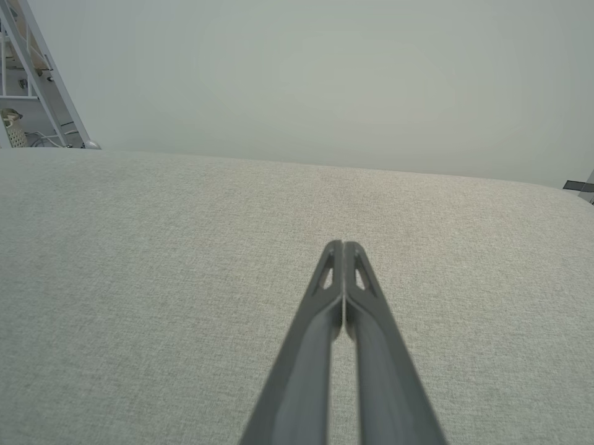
Figure out the depth difference between point x=120, y=83 and the closer point x=210, y=339
A) 223 millimeters B) 48 millimeters C) 480 millimeters D) 103 millimeters
C
Depth reading at point x=345, y=361?
A) 360 millimeters B) 78 millimeters C) 216 millimeters D) 130 millimeters
C
what depth is point x=39, y=428 at
A) 202 millimeters B) 95 millimeters C) 430 millimeters
A
Which has more distance from the camera: point x=222, y=266 or point x=538, y=195?
A) point x=538, y=195 B) point x=222, y=266
A
